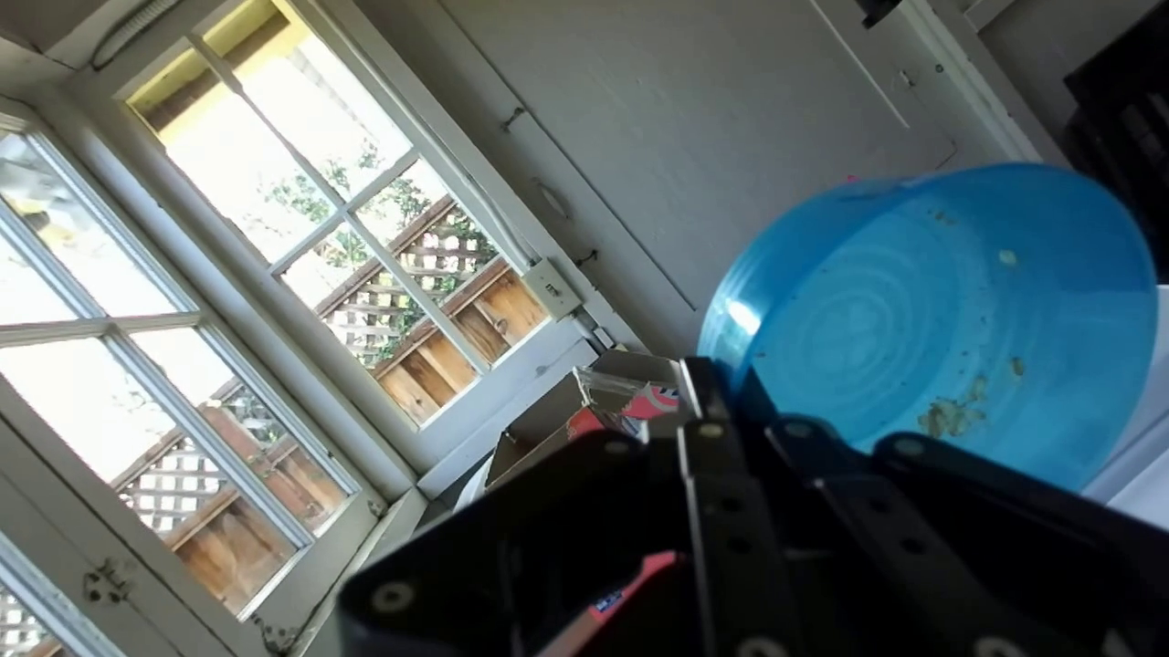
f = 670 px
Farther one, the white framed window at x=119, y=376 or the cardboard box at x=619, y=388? The white framed window
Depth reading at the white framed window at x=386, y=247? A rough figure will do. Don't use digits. One hundred twenty-eight centimetres
